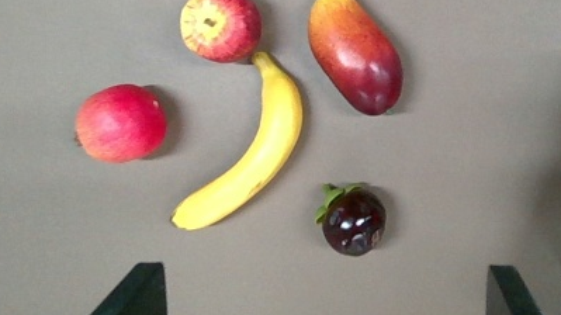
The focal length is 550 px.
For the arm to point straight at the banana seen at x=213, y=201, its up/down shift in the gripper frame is 0.08m down.
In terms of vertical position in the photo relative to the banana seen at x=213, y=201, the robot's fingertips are further down.
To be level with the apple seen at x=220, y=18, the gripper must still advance 0.33m.
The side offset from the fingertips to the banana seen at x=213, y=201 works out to 0.13m left.
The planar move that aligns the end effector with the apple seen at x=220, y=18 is 0.11m left and 0.09m up.
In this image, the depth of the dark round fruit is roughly 0.48m.
